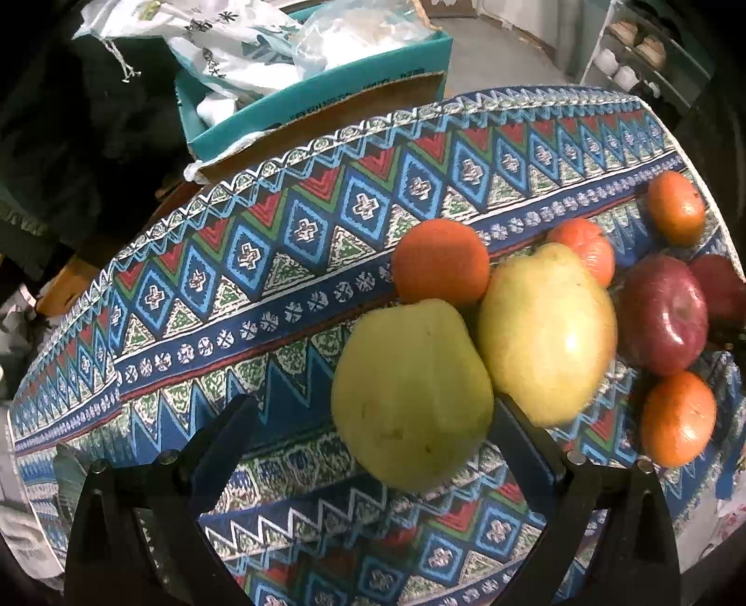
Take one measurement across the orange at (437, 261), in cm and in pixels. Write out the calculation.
True size: about 4.2 cm
Edges: (392, 257), (489, 267)
Size in pixels = sqrt((489 - 392)^2 + (267 - 257)^2) = 98 px
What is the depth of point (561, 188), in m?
0.16
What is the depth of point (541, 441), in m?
0.07
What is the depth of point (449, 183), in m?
0.15
